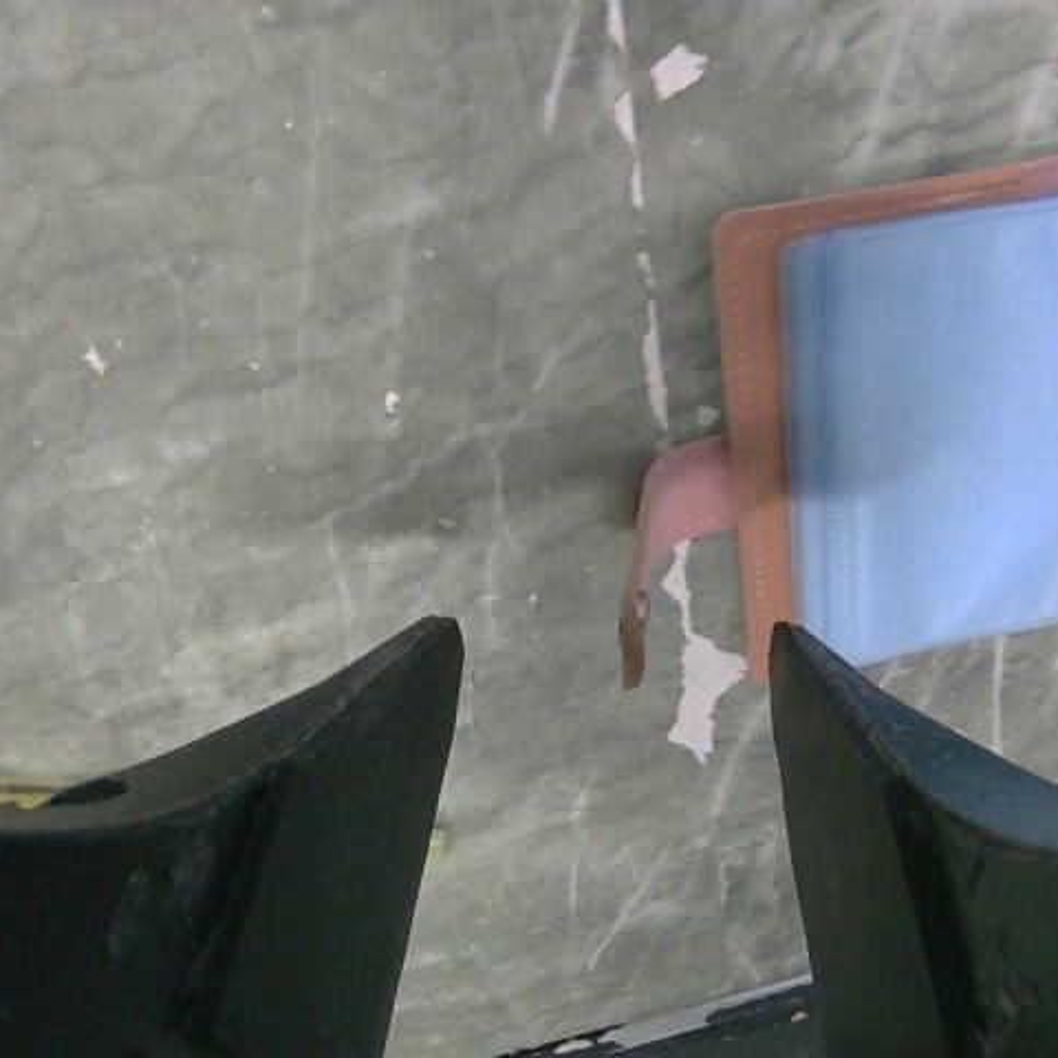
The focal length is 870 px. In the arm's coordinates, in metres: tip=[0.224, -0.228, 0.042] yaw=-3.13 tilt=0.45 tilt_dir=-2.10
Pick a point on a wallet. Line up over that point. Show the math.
Wallet: pixel (1010, 380)
Where the gripper would land: (616, 550)
Offset right in the picture: about 0.078 m
Offset up in the picture: about 0.033 m
Picture right, in the arm's axes = (cos(yaw), sin(yaw)) = (cos(-3.13), sin(-3.13)) = (-1.000, -0.012)
Picture up, in the arm's axes = (-sin(yaw), cos(yaw)) = (0.012, -1.000)
Move = offset right * picture right + offset up * picture up = 0.078 * (-1.000, -0.012) + 0.033 * (0.012, -1.000) = (-0.078, -0.034) m
Goal = tip + move = (0.224, -0.228) + (-0.078, -0.034) = (0.146, -0.262) m
Distance to move = sqrt((-0.078)^2 + (-0.034)^2) = 0.085 m
Lined up before moving (within 0.02 m)? 0.085 >= 0.02, so no
